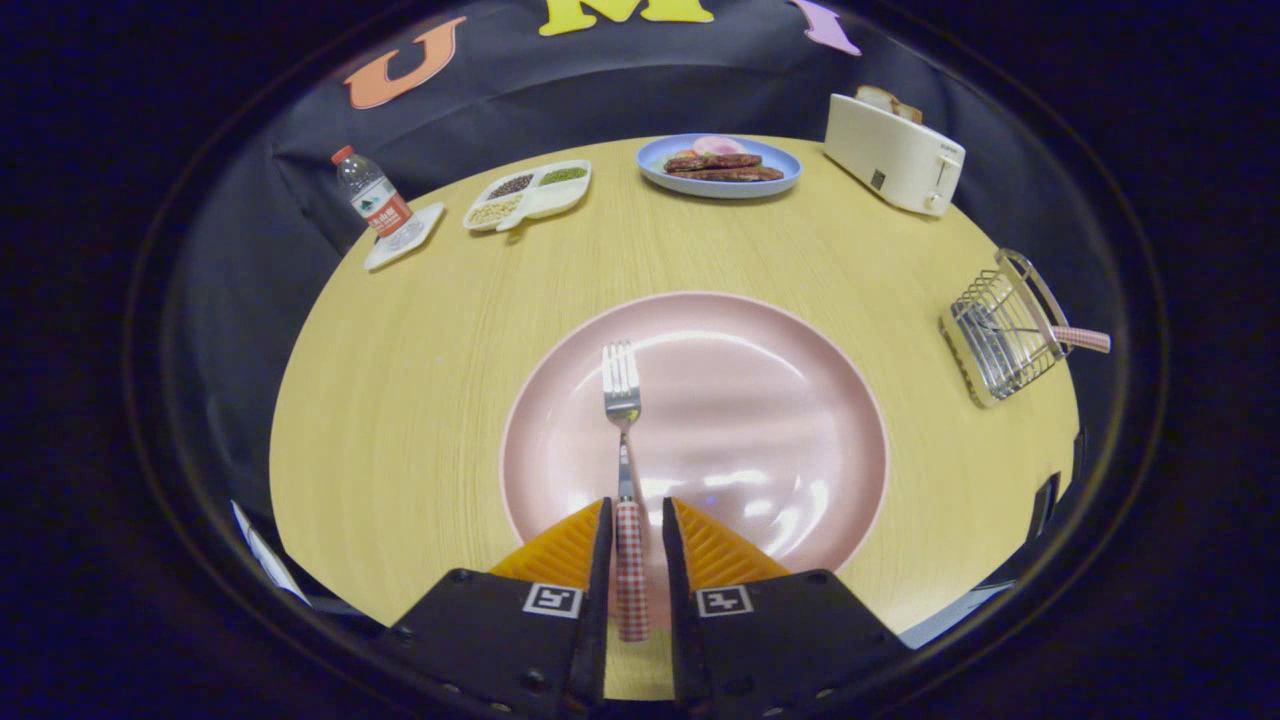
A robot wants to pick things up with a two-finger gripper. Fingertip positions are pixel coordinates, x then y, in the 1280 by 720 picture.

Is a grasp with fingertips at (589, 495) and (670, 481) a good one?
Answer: Yes

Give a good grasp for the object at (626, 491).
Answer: [[582, 492], [675, 472]]

